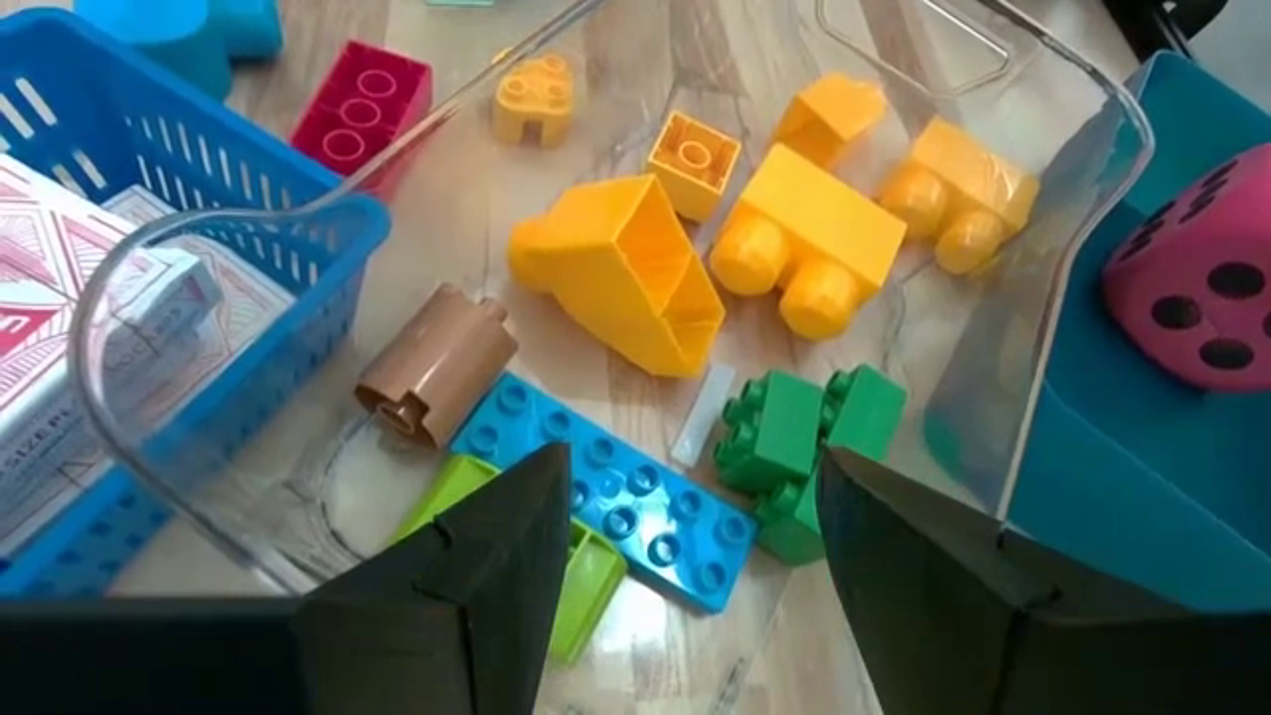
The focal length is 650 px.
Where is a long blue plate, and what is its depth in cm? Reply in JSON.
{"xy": [604, 493], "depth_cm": 20.0}
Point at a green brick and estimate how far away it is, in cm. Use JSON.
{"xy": [797, 455], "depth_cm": 20.0}
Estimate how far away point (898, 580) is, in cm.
7.9
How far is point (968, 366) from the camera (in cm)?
26.0
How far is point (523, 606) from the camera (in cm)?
7.7
